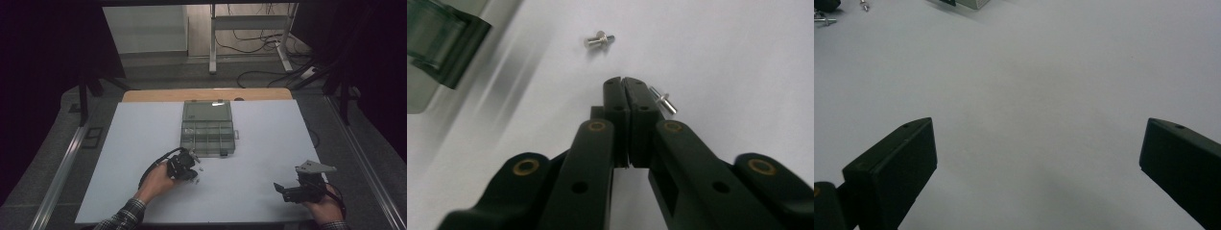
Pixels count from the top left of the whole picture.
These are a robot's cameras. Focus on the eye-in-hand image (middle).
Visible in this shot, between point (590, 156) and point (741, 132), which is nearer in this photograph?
point (590, 156)

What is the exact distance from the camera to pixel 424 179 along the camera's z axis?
0.103 metres

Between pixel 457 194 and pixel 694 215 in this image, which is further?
pixel 457 194

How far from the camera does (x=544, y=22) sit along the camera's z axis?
0.358 ft

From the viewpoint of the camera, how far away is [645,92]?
0.092m

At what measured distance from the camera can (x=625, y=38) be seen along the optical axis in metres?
0.112

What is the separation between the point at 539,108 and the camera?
0.354 feet

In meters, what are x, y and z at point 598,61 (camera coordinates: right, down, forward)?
(-0.006, -0.028, 0.110)

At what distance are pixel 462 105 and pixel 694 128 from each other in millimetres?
122

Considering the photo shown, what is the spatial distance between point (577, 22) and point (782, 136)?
0.130 metres

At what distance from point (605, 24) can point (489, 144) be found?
87 mm

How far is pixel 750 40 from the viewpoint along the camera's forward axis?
0.117 metres

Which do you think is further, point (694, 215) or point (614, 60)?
point (614, 60)

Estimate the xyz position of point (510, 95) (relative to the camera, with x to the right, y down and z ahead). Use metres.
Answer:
(-0.052, -0.010, 0.107)

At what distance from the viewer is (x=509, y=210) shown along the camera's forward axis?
0.048 meters

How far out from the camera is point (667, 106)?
10.9 cm
